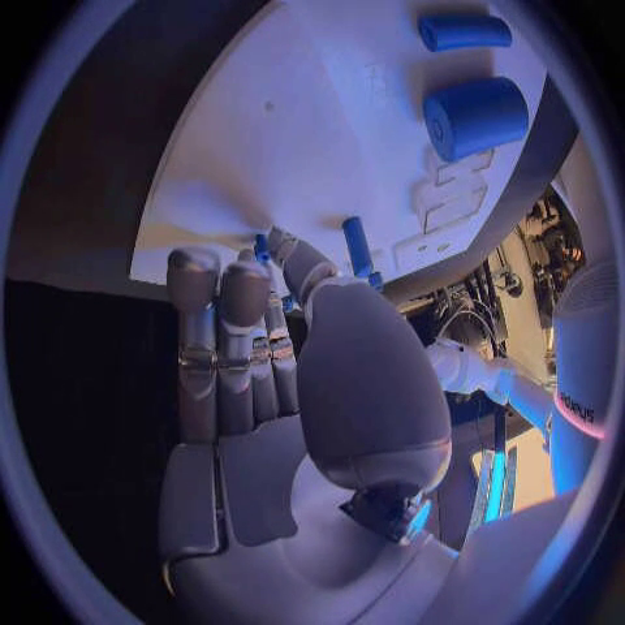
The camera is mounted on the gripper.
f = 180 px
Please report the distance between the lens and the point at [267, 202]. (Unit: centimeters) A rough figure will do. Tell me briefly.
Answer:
Close to 11 cm.
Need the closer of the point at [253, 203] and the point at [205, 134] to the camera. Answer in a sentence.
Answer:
That would be the point at [205, 134].
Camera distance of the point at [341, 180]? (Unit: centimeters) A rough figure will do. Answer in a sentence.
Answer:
The depth is 11 cm.
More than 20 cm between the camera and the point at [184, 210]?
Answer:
No.
